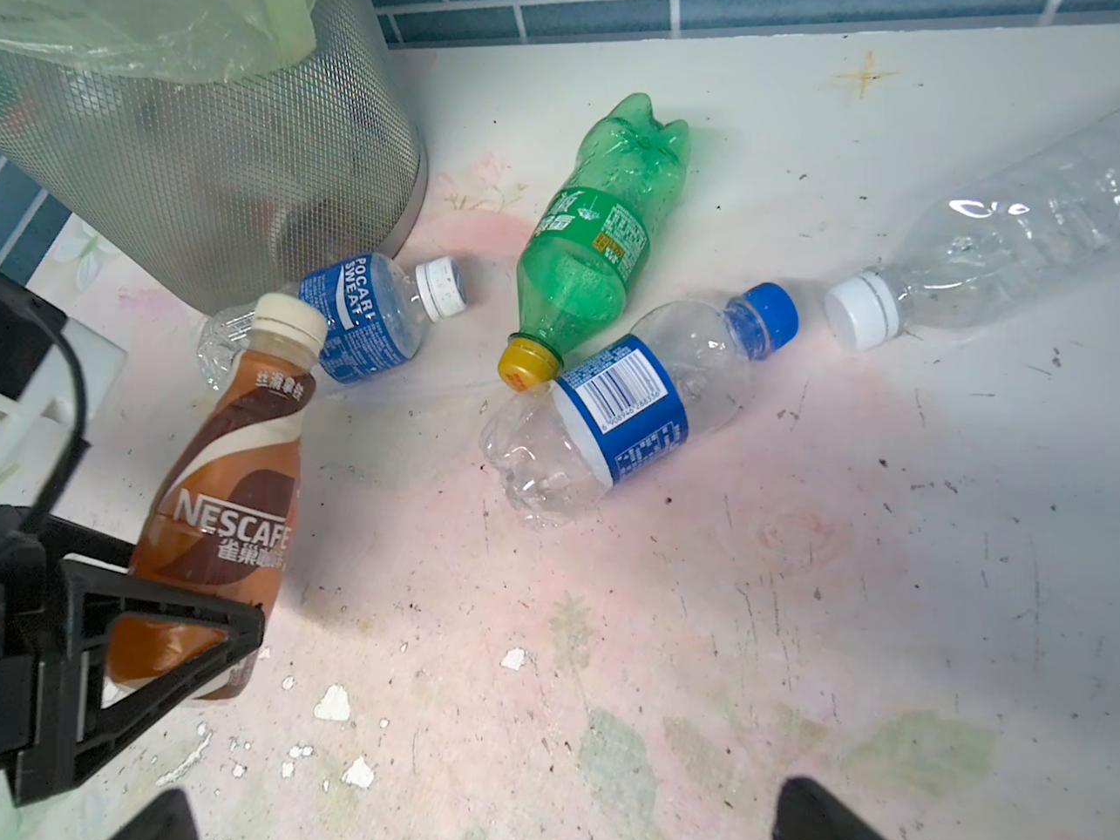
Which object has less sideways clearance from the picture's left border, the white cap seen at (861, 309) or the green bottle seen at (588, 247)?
the green bottle
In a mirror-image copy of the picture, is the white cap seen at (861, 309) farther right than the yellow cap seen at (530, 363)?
no
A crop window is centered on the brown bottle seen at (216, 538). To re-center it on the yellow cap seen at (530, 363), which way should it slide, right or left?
right
